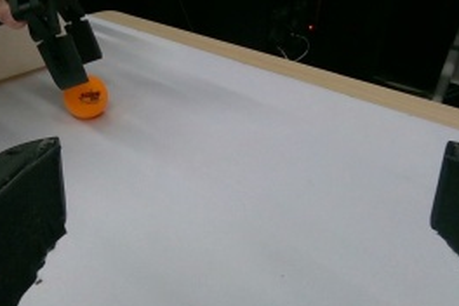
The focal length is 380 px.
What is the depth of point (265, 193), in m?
0.275
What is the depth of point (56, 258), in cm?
22.2
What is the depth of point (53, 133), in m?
0.340
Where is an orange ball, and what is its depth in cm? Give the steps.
Position in the image: (86, 98)
Endpoints: (68, 110), (106, 89)
Span in pixels = √((106 − 68)² + (110 − 89)²) = 43 px
Real span ≈ 3.9 cm
Depth = focal length × real span / span in pixels = 380 × 3.9 / 43 = 34.5 cm
